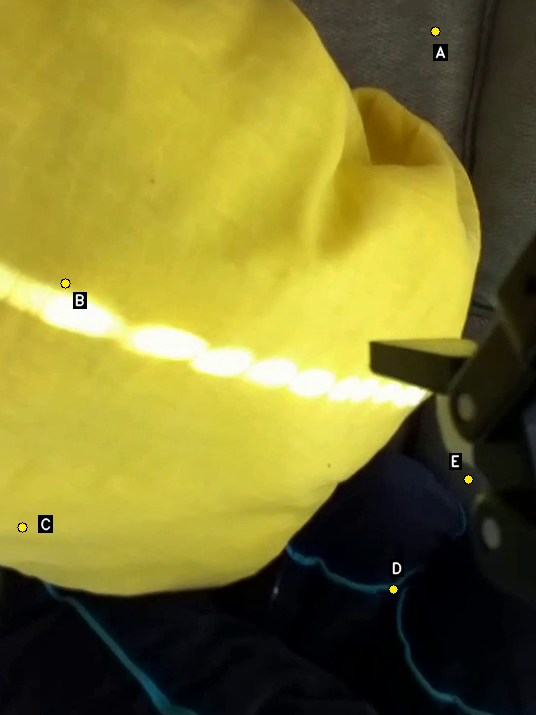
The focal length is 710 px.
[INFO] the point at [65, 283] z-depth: 22.3 cm.
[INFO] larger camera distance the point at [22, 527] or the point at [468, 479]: The point at [468, 479].
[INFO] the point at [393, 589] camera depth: 49.2 cm.
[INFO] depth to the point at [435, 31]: 43.6 cm.
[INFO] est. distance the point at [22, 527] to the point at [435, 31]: 37.3 cm.
